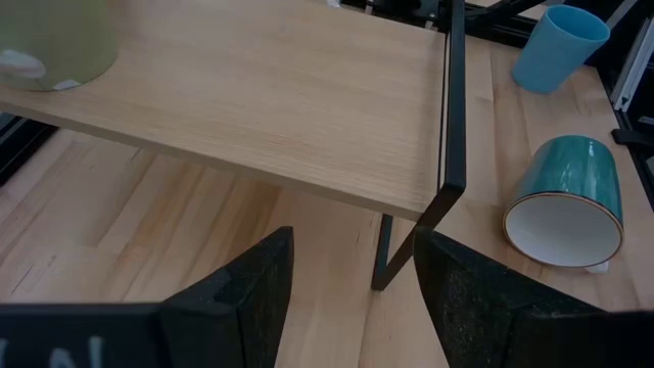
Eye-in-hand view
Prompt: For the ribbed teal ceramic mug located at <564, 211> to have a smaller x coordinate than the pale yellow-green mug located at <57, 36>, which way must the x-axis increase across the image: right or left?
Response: left

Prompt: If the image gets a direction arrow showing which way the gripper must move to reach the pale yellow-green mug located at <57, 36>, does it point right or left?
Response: left

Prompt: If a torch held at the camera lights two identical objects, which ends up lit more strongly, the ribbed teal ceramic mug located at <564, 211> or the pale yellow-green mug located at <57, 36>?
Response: the pale yellow-green mug

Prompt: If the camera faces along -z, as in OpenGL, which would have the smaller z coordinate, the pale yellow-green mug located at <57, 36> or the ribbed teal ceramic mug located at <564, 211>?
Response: the ribbed teal ceramic mug

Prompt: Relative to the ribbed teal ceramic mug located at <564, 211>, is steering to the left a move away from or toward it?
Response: away from

